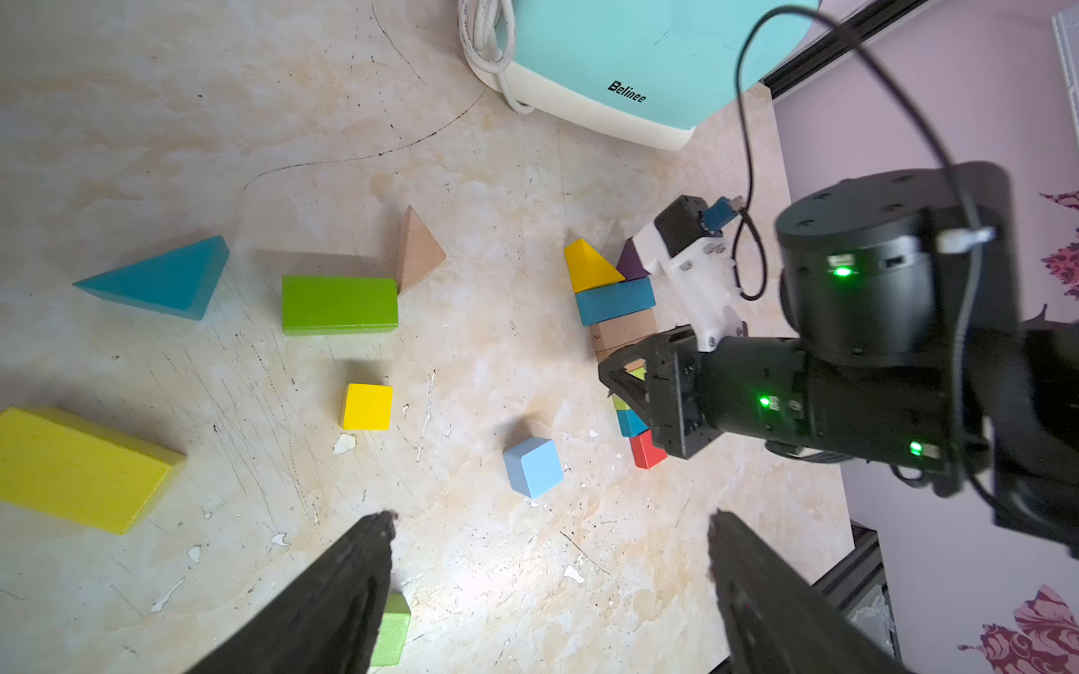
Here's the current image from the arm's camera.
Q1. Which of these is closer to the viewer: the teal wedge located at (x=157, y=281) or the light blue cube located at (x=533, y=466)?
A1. teal wedge

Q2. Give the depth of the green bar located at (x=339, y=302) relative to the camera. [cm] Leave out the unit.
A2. 21.9

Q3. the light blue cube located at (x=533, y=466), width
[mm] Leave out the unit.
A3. 40

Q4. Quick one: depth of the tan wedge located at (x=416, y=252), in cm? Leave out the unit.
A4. 24.8

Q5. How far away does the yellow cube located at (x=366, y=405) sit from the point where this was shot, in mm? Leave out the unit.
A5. 222

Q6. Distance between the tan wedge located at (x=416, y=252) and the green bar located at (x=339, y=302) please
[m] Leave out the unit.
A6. 0.056

